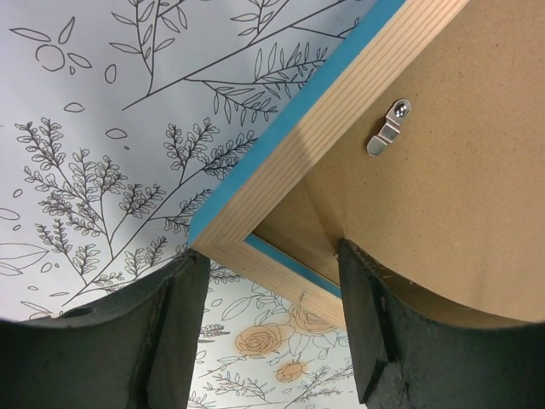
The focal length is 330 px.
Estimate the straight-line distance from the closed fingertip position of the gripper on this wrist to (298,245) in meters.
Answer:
0.011

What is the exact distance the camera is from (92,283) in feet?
0.499

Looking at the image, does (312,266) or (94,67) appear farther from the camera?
(312,266)

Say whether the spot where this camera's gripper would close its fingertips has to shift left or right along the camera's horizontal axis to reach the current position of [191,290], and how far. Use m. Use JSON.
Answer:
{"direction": "left", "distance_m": 0.027}

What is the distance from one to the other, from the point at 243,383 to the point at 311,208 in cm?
13.7

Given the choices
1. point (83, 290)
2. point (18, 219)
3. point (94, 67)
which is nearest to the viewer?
point (94, 67)

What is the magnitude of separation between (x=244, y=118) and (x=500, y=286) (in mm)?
168

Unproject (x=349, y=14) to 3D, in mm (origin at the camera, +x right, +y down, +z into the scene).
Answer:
(24, -65, 112)

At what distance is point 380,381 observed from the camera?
0.088 meters

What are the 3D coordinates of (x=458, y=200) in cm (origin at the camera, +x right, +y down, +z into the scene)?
(8.1, -0.2, 14.8)

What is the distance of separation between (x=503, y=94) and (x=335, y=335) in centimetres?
15.0

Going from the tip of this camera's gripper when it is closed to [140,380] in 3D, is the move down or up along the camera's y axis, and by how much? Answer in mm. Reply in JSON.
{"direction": "down", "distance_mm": 19}

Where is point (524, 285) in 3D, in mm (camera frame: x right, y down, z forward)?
(140, 45, 187)

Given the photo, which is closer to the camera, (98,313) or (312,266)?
(98,313)

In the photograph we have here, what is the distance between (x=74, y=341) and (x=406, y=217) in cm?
13.4

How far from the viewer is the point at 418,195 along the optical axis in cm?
14.4

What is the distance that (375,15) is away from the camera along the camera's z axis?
0.106 meters

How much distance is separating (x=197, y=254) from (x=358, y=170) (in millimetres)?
71

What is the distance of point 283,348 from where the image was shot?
0.198 metres

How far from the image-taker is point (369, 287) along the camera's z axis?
96 mm

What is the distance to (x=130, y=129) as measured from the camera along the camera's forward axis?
0.394 feet

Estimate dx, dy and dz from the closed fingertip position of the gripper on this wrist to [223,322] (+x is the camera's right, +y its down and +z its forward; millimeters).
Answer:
(-27, 43, 29)

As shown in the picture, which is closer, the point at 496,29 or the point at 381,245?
the point at 496,29

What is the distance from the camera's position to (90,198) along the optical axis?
0.131m

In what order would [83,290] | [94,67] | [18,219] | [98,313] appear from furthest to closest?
[83,290]
[18,219]
[94,67]
[98,313]

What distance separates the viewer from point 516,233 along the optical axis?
164 millimetres

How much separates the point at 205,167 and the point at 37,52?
0.210ft
